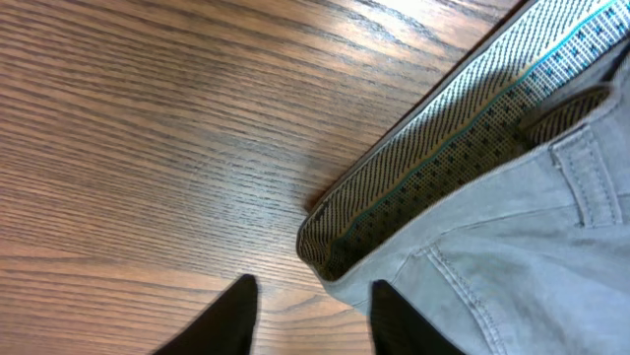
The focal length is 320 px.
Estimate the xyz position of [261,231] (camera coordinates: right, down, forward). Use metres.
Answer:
(-0.029, 0.028, 0.169)

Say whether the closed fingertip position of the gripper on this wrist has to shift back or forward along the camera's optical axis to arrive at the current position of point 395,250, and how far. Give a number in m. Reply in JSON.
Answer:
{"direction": "forward", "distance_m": 0.058}

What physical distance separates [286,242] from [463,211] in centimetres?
8.9

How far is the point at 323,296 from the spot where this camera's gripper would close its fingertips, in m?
0.107

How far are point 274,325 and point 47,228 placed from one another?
140mm

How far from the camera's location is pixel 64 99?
0.131 m

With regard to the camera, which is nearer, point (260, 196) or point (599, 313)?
point (260, 196)

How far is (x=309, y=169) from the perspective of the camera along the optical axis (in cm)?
15.1

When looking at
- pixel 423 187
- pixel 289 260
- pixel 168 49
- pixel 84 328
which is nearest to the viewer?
pixel 168 49

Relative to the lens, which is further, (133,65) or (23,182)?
(23,182)

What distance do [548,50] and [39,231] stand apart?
249 millimetres

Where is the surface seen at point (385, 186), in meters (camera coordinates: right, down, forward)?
(0.032, 0.004, 0.148)

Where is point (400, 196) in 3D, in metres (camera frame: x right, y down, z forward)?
(0.039, 0.009, 0.149)

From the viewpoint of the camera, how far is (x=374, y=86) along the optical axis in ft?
0.431

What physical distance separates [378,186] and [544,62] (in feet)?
0.265

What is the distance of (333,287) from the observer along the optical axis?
0.155 m

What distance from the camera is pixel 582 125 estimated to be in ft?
0.403

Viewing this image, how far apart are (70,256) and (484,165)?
21.9cm

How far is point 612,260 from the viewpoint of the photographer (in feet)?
0.560

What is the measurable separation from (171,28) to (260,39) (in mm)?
33

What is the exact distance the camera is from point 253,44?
12.2 centimetres

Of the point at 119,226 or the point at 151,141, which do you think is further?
the point at 119,226

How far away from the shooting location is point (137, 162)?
14.7cm

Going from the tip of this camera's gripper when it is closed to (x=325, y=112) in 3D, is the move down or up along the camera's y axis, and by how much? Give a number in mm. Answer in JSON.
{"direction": "up", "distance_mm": 62}

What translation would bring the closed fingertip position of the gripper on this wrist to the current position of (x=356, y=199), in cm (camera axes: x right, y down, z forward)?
(2.0, -2.4, 5.7)

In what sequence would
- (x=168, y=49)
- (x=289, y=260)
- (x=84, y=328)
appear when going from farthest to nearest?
1. (x=84, y=328)
2. (x=289, y=260)
3. (x=168, y=49)

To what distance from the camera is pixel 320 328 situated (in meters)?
0.211
